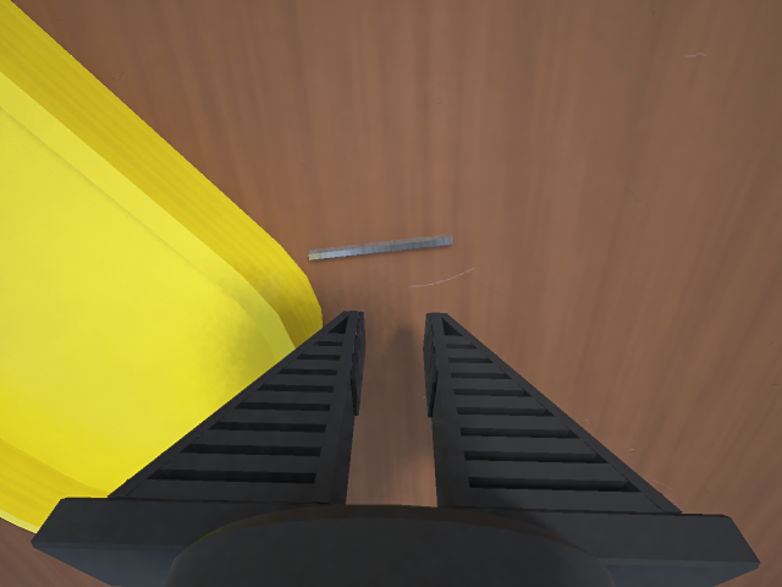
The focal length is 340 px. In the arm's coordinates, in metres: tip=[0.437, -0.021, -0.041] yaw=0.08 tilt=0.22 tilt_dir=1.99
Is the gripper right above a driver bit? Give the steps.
Driver bit: pixel (381, 247)
Spot straight below the gripper: (400, 290)
Offset right in the picture: about -0.006 m
Offset up in the picture: about 0.016 m
Picture right, in the arm's axes = (cos(yaw), sin(yaw)) = (cos(0.08), sin(0.08)) = (0.997, 0.080)
Picture up, in the arm's axes = (-sin(yaw), cos(yaw)) = (-0.080, 0.997)
Move = offset right * picture right + offset up * picture up = -0.006 * (0.997, 0.080) + 0.016 * (-0.080, 0.997) = (-0.007, 0.015) m
Goal = tip + move = (0.437, -0.021) + (-0.007, 0.015) = (0.430, -0.006) m
Length of the move = sqrt((-0.007)^2 + 0.015^2) = 0.017 m
Lined up (within 0.02 m)? 0.017 < 0.02, so yes
